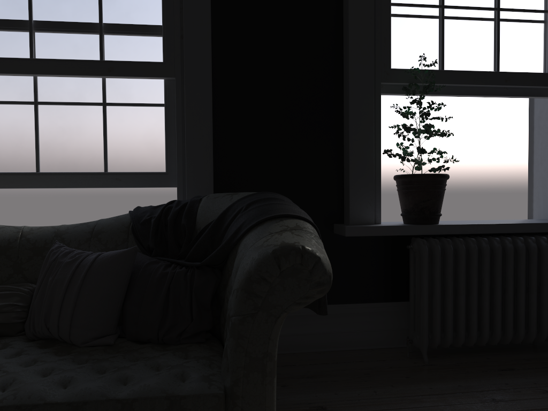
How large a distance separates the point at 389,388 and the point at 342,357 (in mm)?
562

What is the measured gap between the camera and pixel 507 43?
346 centimetres

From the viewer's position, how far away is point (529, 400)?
8.38ft

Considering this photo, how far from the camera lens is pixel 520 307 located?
3.23 meters

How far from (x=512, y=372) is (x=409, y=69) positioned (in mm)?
2116

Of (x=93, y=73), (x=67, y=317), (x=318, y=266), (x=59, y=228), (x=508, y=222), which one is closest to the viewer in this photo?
(x=318, y=266)

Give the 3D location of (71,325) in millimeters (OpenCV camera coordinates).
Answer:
(-901, 492, 2111)

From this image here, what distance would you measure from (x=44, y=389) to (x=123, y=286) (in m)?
0.63

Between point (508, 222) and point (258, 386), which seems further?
point (508, 222)

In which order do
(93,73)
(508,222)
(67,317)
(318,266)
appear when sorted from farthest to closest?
(508,222) → (93,73) → (67,317) → (318,266)

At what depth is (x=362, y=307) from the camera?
3456 millimetres

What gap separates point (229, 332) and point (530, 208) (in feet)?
10.6

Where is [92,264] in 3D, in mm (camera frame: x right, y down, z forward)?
(-849, 232, 2217)

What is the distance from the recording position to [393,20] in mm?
3335

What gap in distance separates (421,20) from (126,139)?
87.7 inches

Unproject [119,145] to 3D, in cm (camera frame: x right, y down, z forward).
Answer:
(-103, -47, 317)

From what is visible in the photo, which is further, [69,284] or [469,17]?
[469,17]

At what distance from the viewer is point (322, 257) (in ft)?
5.59

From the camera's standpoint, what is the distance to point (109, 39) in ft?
10.1

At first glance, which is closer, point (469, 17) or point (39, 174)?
point (39, 174)

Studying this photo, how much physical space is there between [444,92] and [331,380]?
7.09ft

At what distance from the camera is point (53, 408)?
5.28 ft

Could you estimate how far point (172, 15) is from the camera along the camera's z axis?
3.11m
